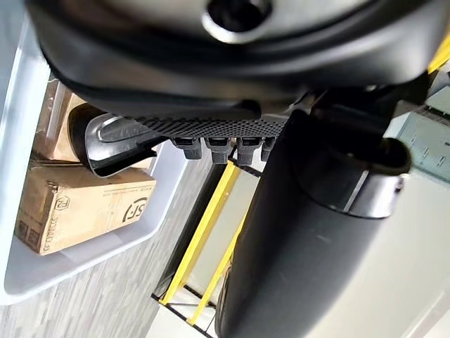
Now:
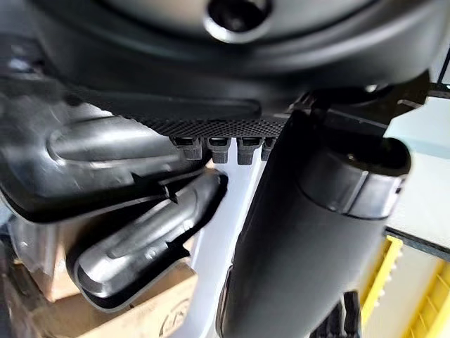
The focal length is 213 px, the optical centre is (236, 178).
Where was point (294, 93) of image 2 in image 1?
on the gripper
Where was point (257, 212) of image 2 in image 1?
on the gripper
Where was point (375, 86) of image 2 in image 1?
on the gripper
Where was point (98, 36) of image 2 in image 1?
on the gripper
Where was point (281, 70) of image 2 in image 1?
on the gripper
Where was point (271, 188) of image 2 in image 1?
on the gripper
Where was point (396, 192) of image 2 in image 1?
on the gripper
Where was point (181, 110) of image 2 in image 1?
on the gripper
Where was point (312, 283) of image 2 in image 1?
on the gripper
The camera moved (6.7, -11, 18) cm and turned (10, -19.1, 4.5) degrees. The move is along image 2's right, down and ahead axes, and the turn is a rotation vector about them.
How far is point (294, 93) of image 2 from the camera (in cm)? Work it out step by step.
Same point in image 1: it moves with the camera, so can't triangulate
Depth ≈ 5.2 cm
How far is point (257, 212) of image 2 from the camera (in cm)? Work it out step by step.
Same point in image 1: it moves with the camera, so can't triangulate
Depth ≈ 6.7 cm
